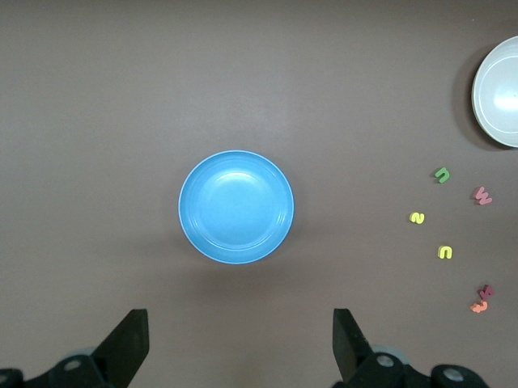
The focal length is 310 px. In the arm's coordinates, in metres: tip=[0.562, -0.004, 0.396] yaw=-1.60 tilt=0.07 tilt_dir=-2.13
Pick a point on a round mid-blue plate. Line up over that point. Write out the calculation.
Round mid-blue plate: at (236, 196)
Going straight down, the gripper lands at: (241, 205)
Gap right in the image ≈ -0.008 m
Gap up in the image ≈ 0.017 m
Image right, in the arm's axes = (cos(yaw), sin(yaw)) = (cos(-1.60), sin(-1.60)) = (-0.029, -1.000)
Image up, in the arm's axes = (-sin(yaw), cos(yaw)) = (1.000, -0.029)
Move = gap right × image right + gap up × image up = -0.008 × (-0.029, -1.000) + 0.017 × (1.000, -0.029) = (0.017, 0.008) m
New position = tip + move = (0.562, -0.004) + (0.017, 0.008) = (0.579, 0.004) m
Distance to move = √(0.017² + 0.008²) = 0.019 m
Lined up already (within 0.02 m)? 0.019 < 0.02, so yes
